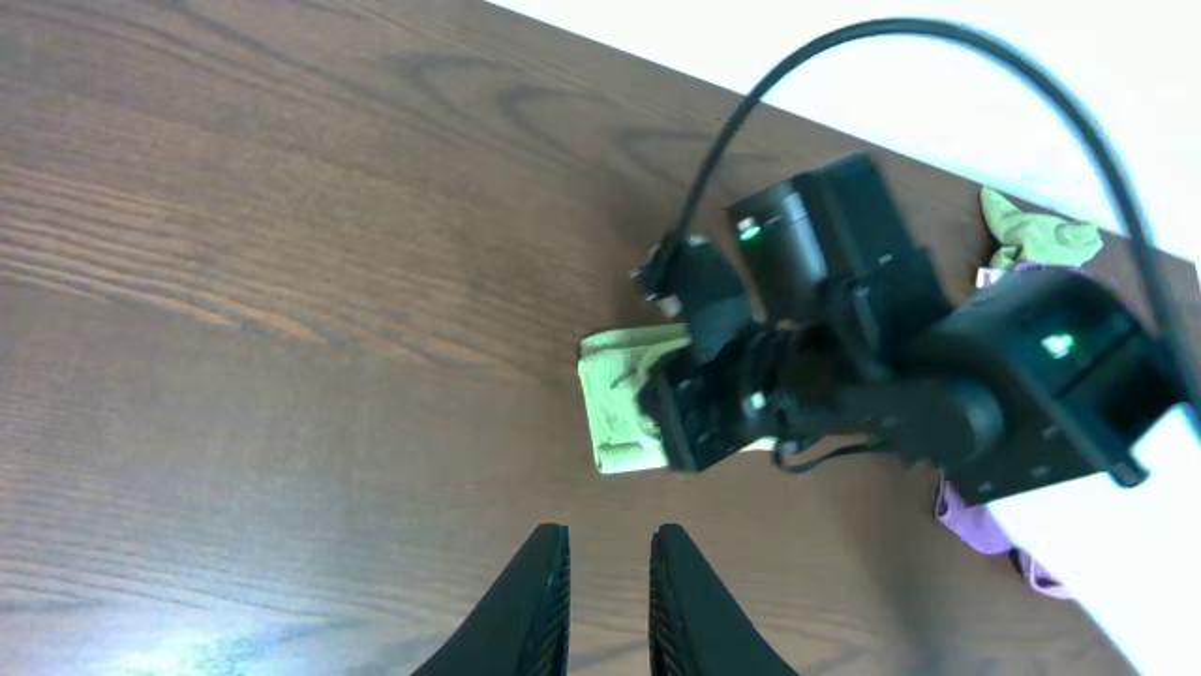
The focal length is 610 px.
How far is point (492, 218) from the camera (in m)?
0.516
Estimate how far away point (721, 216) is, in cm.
60.1
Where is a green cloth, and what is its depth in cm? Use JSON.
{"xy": [1040, 237], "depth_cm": 69.5}
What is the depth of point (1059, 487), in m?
0.210
